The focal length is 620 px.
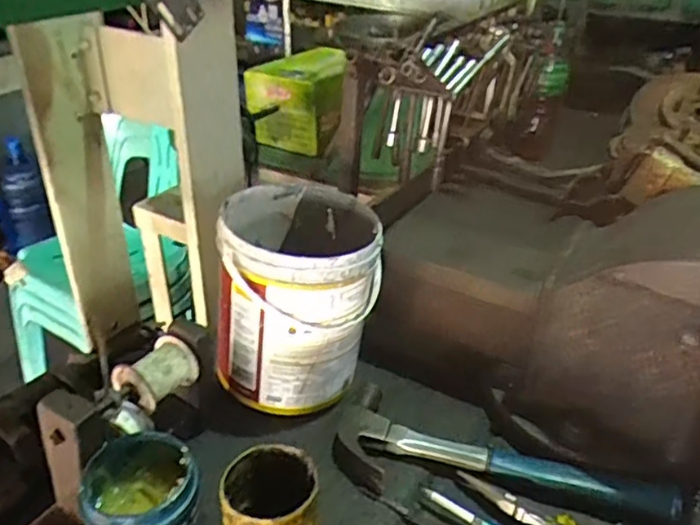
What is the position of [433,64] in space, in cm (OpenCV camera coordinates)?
(12.1, -28.5, 89.9)

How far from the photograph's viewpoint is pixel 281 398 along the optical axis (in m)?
0.690

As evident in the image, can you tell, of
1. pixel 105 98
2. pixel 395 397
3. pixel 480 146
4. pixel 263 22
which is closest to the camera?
pixel 395 397

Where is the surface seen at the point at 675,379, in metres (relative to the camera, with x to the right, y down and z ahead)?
(0.308, 0.111, 0.590)

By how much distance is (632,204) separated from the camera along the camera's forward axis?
0.992m

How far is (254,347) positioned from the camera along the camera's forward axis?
0.663 metres

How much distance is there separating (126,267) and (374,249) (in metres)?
0.697

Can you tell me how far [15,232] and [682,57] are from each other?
93.28 inches

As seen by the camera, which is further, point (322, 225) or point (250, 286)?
point (322, 225)

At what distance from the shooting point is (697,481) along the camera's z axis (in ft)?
2.046

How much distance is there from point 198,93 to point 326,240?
0.783 ft

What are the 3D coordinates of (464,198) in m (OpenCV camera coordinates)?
(0.215, -0.120, 1.169)

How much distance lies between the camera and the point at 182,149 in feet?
2.638

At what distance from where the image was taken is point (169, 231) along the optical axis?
4.375 ft

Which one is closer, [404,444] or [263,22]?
[404,444]

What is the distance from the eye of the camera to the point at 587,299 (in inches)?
23.58

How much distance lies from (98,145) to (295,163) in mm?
602

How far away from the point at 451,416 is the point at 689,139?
657mm

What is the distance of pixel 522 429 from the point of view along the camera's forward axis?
658 mm

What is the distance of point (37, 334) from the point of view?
1699 millimetres

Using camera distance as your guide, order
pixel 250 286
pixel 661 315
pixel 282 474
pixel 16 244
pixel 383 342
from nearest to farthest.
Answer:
pixel 282 474
pixel 661 315
pixel 250 286
pixel 383 342
pixel 16 244

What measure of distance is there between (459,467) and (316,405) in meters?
0.176
